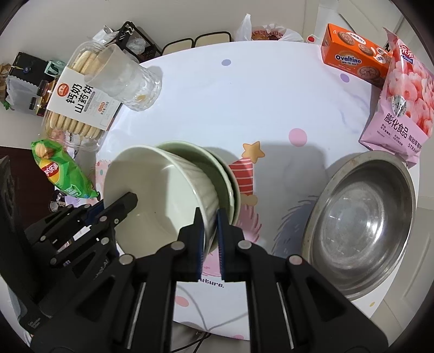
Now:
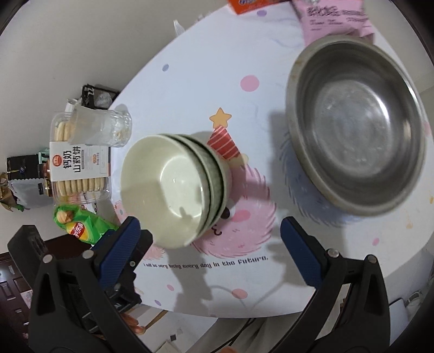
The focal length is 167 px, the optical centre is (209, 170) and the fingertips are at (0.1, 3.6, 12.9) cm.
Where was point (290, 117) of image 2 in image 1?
[323, 198]
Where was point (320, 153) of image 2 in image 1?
[317, 233]
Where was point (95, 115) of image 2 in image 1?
[127, 67]
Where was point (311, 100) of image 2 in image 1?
[338, 188]
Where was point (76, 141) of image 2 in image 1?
[94, 83]
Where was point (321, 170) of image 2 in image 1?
[311, 245]
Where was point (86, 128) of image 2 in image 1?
[112, 76]
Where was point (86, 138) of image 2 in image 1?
[105, 85]
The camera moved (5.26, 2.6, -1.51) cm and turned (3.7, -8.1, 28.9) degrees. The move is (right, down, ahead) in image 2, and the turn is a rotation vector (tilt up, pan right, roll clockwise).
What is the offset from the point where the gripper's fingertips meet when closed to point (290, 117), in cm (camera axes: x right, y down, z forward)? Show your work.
Same point in image 1: (323, 198)
Lens distortion: too large to triangulate
Depth ≈ 12.7 cm
Right of the camera ≈ 7.0 cm
Down from the camera ≈ -4.6 cm
Offset = (right, down, depth) − fingertips = (7.0, -4.6, 12.7) − (0.1, 3.6, 12.9) = (6.9, -8.2, -0.2) cm
Between the fingers? no
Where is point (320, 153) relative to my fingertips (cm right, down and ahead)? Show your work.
Same point in image 1: (317, 233)
Lens distortion: too large to triangulate
Depth ≈ 15.0 cm
Right of the camera ≈ 12.0 cm
Down from the camera ≈ -1.8 cm
Offset = (right, down, depth) − fingertips = (12.0, -1.8, 15.0) − (0.1, 3.6, 12.9) = (11.9, -5.4, 2.1) cm
Between the fingers? no
